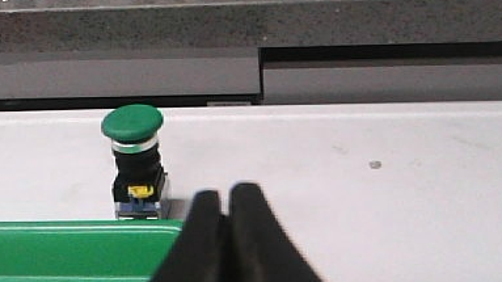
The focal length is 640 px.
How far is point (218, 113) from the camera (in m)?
0.555
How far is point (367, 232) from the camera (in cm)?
40.4
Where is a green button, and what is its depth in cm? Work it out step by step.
Pixel: (130, 123)
Edge pixels: (102, 123), (161, 123)
Size in the image = 161 − 102 = 59 px
Physical size ≈ 3.6 cm
Depth = focal length × physical size ÷ size in the image = 640 × 3.6 ÷ 59 = 39.1 cm
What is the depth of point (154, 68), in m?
0.568
